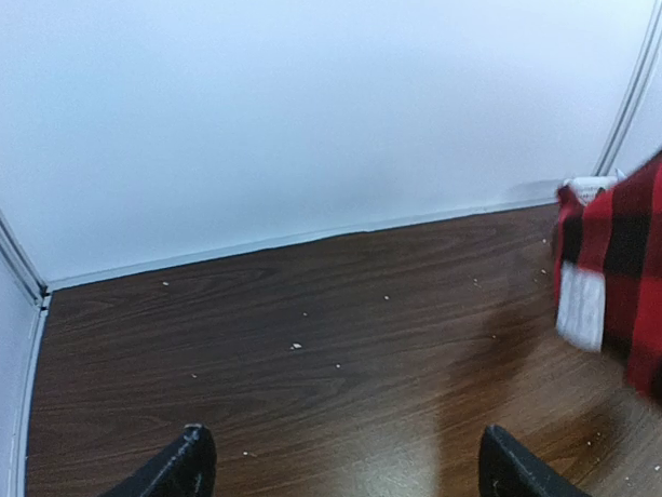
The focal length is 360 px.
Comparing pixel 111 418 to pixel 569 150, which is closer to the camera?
pixel 111 418

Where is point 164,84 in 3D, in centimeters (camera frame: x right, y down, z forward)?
(-19.7, -19.4, 37.1)

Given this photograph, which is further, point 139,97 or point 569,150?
point 569,150

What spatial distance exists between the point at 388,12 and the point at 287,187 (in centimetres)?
28.0

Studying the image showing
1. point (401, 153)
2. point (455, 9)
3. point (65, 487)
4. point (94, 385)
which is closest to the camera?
point (65, 487)

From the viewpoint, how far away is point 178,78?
1.220 feet

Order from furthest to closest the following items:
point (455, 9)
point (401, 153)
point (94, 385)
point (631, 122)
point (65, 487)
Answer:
point (631, 122), point (401, 153), point (455, 9), point (94, 385), point (65, 487)

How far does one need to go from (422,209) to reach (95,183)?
52.5 cm

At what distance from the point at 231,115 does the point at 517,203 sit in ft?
1.858

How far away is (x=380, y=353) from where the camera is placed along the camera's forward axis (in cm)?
41.6

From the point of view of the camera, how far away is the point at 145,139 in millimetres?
406

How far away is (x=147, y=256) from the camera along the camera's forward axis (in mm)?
520

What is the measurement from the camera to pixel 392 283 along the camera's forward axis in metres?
0.500

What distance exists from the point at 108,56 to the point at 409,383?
51.1 cm

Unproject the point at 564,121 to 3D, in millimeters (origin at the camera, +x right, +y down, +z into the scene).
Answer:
(455, -254, 583)

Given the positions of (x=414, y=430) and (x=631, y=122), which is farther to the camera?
(x=631, y=122)

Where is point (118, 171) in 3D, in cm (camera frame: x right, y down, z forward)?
(-28.1, -10.3, 41.8)

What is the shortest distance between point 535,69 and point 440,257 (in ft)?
1.191

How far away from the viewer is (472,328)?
44.5 cm

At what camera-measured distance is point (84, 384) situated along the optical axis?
1.160 ft

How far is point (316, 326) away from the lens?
17.37 inches

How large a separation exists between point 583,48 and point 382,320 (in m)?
0.604

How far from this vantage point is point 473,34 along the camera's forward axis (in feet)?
1.413
